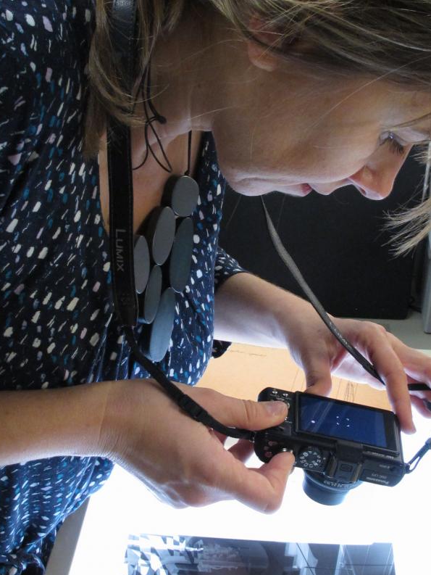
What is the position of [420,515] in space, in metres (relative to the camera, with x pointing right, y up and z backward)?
(0.23, -0.26, -1.01)

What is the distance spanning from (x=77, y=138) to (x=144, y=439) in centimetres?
26

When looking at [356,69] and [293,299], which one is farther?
[293,299]

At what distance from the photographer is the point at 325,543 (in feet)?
3.18

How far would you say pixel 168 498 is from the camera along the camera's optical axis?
0.78 metres

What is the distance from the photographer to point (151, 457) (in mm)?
753

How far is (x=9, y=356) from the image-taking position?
741 millimetres

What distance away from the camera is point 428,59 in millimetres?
648

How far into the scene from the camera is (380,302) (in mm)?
1860

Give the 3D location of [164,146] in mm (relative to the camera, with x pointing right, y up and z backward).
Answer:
(-50, 139, -860)

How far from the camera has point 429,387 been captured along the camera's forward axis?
1029 mm

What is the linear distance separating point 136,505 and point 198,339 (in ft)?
0.68

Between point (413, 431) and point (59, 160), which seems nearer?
point (59, 160)

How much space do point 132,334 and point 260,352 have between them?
81 centimetres

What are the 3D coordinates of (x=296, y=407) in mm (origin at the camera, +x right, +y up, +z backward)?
(81, -118, -872)

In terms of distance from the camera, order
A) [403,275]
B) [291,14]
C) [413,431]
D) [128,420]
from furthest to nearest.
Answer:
[403,275], [413,431], [128,420], [291,14]

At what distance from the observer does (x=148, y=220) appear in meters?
0.86

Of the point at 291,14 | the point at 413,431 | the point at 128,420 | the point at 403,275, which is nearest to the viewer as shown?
the point at 291,14

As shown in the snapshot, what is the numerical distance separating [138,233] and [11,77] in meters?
0.27

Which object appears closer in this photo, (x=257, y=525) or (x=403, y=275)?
(x=257, y=525)

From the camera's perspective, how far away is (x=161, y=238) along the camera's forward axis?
851 millimetres

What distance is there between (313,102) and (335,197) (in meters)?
1.11

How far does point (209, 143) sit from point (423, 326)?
881 mm
